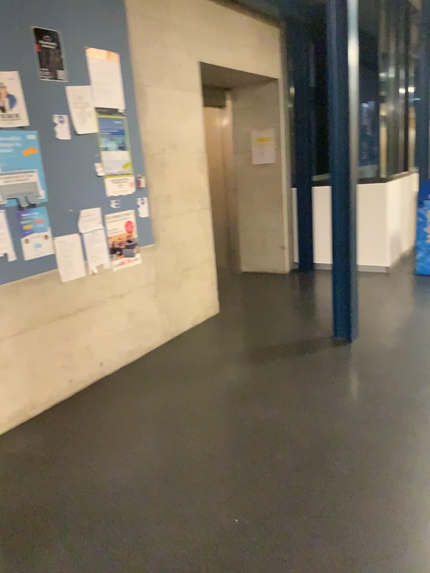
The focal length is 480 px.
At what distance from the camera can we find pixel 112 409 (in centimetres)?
296

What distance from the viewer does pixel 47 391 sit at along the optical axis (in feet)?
9.90

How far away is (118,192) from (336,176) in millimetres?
1569

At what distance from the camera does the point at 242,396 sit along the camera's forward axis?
302 centimetres

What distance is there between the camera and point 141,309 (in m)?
3.72

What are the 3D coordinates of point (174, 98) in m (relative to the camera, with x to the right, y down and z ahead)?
(-0.32, -1.48, 3.88)

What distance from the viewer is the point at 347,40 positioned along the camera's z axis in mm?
3266

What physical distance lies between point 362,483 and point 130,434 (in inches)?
49.6

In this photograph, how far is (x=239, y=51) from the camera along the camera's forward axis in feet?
15.3

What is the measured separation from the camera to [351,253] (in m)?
3.54

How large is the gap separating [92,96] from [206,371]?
204 centimetres

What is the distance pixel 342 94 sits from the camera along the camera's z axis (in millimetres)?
3344

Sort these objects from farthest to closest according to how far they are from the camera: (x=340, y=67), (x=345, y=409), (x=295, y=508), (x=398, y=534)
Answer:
(x=340, y=67) → (x=345, y=409) → (x=295, y=508) → (x=398, y=534)

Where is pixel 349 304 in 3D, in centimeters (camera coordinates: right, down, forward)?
(103, 18, 363)

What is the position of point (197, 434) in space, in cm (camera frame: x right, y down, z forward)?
(-9, 85, 263)

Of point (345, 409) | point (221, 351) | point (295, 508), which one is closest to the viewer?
point (295, 508)

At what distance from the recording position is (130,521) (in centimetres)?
201

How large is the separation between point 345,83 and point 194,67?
4.52 ft

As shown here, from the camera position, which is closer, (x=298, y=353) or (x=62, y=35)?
(x=62, y=35)

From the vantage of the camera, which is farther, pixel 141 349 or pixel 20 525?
pixel 141 349

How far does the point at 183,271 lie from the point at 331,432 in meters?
2.06

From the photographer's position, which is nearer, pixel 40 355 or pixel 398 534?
pixel 398 534

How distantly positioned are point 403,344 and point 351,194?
1.20 m
